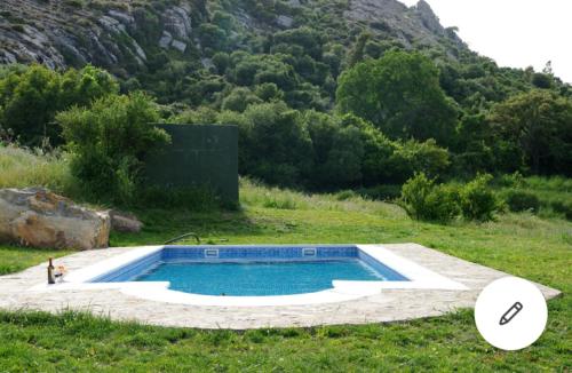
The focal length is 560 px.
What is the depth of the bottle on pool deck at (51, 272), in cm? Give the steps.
Edges: (50, 257), (51, 284)
Actual span ≈ 29.4 cm
Apparent span = sqrt((51 - 50)^2 + (284 - 257)^2) = 27 px
Depth = focal length * actual span / apparent span = 560 * 29.4 / 27 = 609.8 cm
